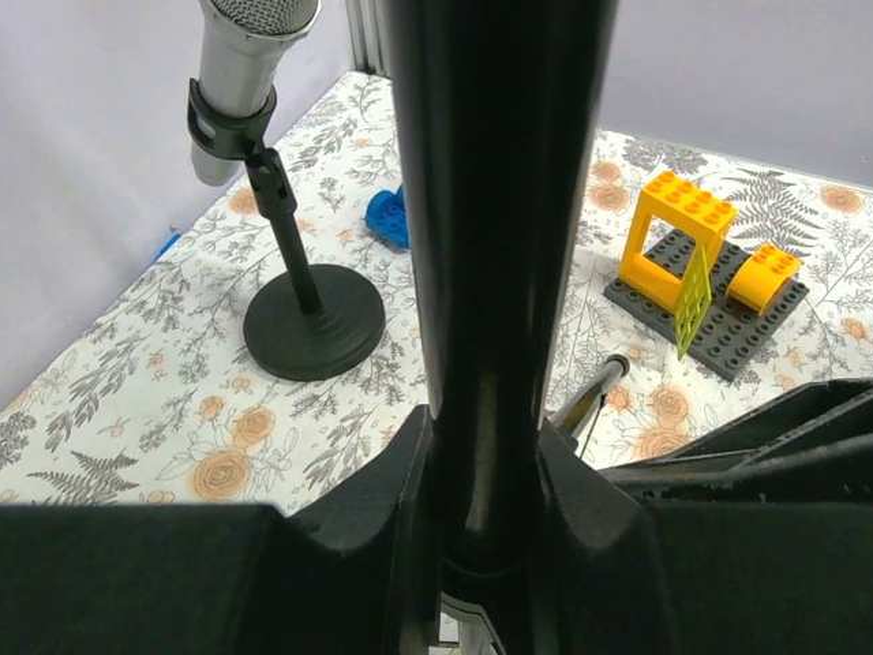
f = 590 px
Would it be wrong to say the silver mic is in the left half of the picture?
No
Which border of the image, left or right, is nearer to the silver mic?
Left
